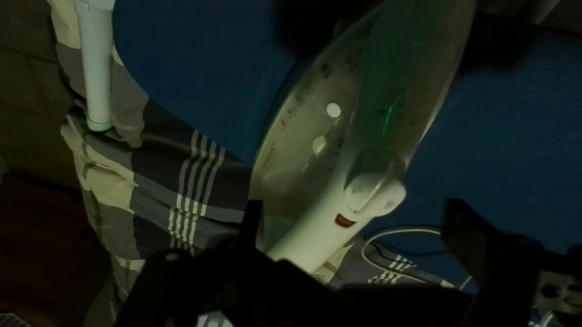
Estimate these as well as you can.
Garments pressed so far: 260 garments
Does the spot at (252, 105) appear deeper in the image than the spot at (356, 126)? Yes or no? Yes.
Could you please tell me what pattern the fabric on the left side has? Plaid with white stripes
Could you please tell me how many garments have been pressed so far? So far, 260 garments have been pressed.
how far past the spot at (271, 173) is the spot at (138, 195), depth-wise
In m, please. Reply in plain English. by 0.172m
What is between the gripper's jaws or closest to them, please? A clothes iron
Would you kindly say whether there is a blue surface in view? Yes, there is.
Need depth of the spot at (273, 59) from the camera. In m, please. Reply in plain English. Approximately 0.254m.
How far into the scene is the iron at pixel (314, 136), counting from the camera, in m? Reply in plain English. Maybe 0.232m.
